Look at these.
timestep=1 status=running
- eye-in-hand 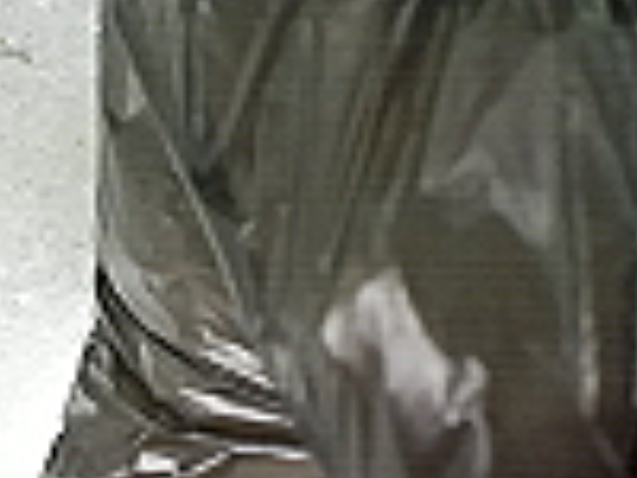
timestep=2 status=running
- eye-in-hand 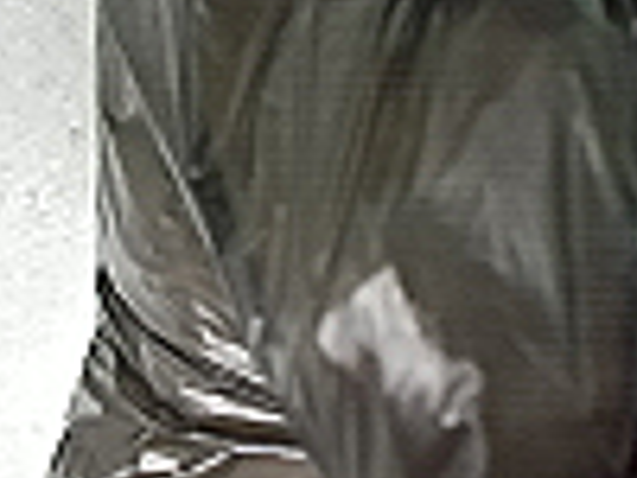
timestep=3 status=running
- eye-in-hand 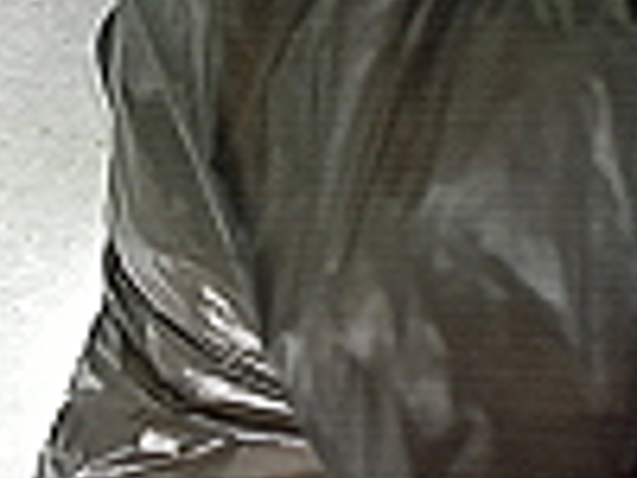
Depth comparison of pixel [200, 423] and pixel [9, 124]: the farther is pixel [9, 124].
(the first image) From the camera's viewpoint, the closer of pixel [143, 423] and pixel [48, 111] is pixel [143, 423].
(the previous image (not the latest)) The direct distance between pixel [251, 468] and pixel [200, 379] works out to 2.5 cm.
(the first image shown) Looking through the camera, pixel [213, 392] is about 14.7 cm away.
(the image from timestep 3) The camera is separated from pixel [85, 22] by 63.6 cm.
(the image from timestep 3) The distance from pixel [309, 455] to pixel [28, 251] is 58.6 cm.
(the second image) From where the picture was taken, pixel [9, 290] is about 67.8 cm away.
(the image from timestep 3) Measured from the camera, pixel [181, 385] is 14.9 cm away.
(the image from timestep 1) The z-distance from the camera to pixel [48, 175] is 67.5 cm.
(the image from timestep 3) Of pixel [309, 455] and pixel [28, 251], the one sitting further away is pixel [28, 251].
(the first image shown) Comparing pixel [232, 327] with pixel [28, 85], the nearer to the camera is pixel [232, 327].
